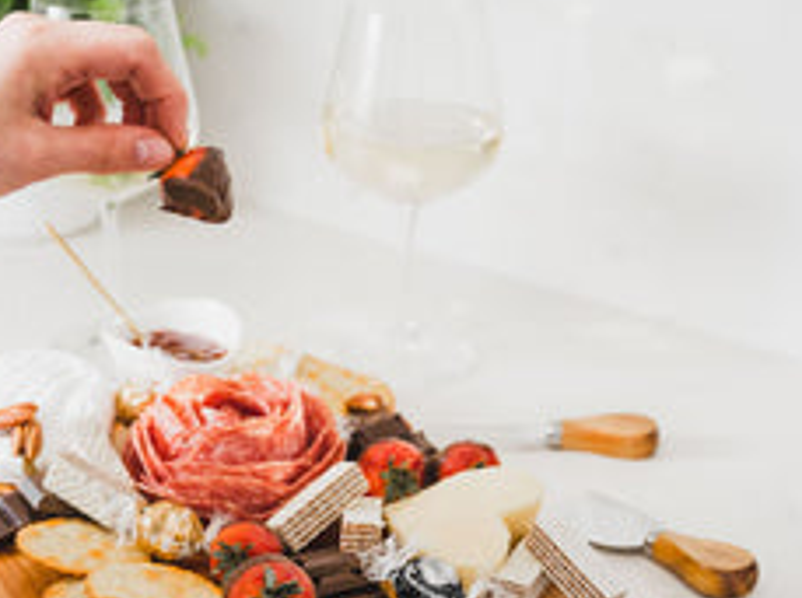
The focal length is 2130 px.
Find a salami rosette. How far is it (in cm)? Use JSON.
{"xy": [232, 442], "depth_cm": 97.9}
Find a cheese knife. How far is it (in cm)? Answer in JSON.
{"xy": [583, 435], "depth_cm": 107.5}
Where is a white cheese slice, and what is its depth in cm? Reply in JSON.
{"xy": [467, 519], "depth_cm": 95.9}
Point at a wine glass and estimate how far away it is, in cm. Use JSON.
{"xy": [415, 138], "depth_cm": 111.8}
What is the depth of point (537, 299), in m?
1.274
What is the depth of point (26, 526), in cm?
95.3
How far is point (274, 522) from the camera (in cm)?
94.8
